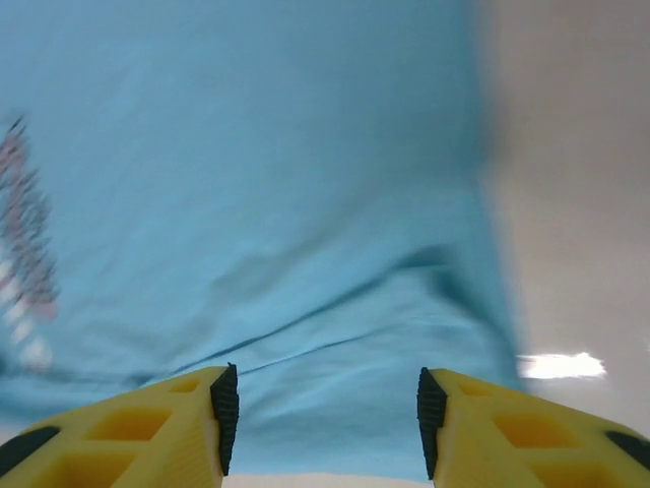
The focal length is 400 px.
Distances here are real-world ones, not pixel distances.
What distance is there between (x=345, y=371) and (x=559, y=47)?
162 millimetres

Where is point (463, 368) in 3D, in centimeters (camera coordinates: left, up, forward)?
(-6.1, -5.4, 17.3)

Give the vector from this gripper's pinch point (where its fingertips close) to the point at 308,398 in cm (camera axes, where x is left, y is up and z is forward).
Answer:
(0.9, -4.7, 11.6)

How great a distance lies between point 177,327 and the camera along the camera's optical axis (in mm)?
242

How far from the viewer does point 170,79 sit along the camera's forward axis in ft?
0.703

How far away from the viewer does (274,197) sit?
0.650ft

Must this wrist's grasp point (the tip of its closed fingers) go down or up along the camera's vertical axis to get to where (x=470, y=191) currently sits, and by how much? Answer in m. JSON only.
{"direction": "up", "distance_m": 0.055}

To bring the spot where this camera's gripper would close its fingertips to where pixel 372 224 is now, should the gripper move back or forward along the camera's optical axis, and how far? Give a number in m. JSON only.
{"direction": "forward", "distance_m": 0.085}

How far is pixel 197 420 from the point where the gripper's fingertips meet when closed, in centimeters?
3.5

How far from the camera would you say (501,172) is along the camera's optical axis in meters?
0.154

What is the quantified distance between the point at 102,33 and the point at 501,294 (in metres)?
0.257

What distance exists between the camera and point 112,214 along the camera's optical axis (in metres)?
0.251

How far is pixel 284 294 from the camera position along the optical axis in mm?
205

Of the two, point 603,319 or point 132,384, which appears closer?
point 603,319

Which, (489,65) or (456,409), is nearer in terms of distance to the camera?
(456,409)

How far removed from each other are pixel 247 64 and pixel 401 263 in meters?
0.121

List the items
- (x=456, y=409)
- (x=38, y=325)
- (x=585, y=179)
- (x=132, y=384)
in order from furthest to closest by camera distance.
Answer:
(x=38, y=325) > (x=132, y=384) > (x=585, y=179) > (x=456, y=409)

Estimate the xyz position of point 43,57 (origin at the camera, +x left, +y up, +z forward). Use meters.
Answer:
(0.181, 0.121, 0.256)

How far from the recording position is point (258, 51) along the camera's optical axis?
18.9cm

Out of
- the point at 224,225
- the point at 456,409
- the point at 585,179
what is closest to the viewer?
the point at 456,409

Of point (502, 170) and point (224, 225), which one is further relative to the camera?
point (224, 225)

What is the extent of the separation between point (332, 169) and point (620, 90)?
4.31 inches

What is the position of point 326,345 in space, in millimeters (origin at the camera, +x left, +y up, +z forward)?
(-2, -51, 200)

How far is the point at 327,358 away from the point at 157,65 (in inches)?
7.14

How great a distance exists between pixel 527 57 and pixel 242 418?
22.7cm

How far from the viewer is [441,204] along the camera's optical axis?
0.165 meters

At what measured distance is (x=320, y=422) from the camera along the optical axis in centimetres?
20.9
